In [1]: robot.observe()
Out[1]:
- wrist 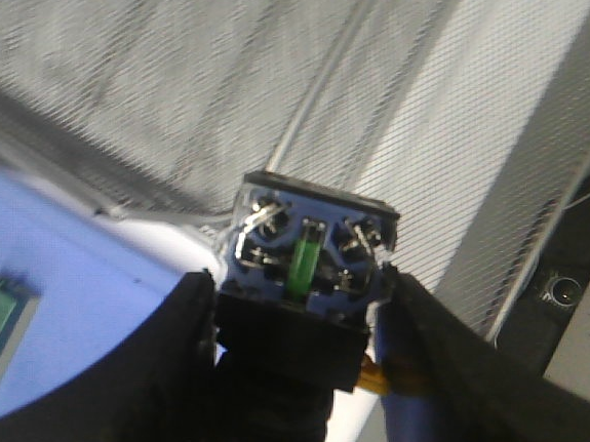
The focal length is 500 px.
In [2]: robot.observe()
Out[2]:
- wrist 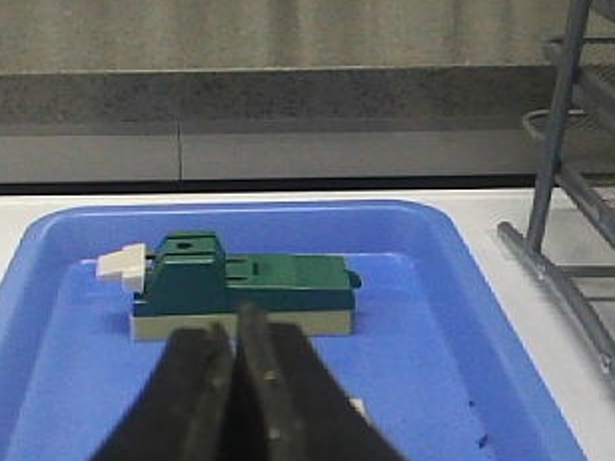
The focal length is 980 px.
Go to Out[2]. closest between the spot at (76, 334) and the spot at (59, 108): spot at (76, 334)
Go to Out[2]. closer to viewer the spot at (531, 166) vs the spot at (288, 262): spot at (288, 262)
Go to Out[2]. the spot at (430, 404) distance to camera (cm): 47.5
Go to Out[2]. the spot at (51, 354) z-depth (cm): 50.9
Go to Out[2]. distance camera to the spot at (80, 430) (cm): 45.1
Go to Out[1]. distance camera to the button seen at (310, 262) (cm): 10.7
